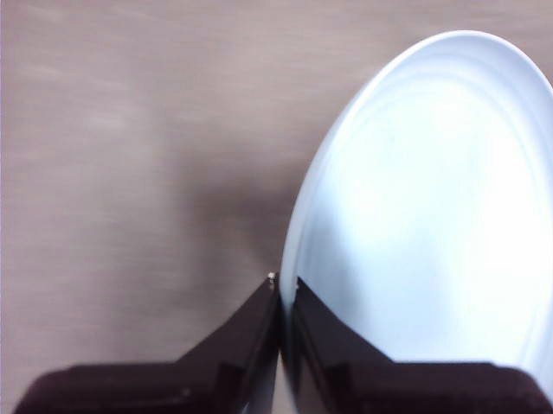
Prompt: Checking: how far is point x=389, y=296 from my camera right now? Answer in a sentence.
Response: The z-distance from the camera to point x=389, y=296 is 170 millimeters.

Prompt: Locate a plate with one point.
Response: x=434, y=216

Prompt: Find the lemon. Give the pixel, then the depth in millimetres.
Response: I'd need a view that shows the lemon, and this one doesn't.

